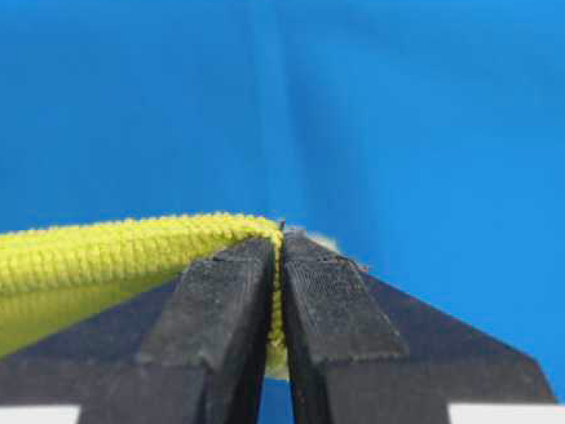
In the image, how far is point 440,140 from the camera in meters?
0.224

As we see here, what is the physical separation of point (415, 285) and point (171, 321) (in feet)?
0.428

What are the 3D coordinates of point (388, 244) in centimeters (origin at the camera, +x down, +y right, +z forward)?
(0.9, 2.8, 21.5)

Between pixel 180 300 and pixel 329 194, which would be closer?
pixel 180 300

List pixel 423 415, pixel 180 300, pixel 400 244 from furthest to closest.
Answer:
pixel 400 244
pixel 180 300
pixel 423 415

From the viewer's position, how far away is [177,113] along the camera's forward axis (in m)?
0.217

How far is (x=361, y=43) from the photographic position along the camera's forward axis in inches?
9.03

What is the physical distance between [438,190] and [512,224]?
21 mm

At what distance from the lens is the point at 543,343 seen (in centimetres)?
20.4

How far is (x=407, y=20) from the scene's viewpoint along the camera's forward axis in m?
0.232

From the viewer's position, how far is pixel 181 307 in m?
0.095

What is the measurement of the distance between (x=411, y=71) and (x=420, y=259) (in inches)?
2.08

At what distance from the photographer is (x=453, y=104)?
0.742 feet

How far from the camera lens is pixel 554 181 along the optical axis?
0.724 feet

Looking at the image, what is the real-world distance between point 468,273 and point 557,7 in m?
0.082

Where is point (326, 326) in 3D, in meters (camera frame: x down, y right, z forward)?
(0.013, 0.005, 0.090)

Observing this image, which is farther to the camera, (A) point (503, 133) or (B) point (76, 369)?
(A) point (503, 133)
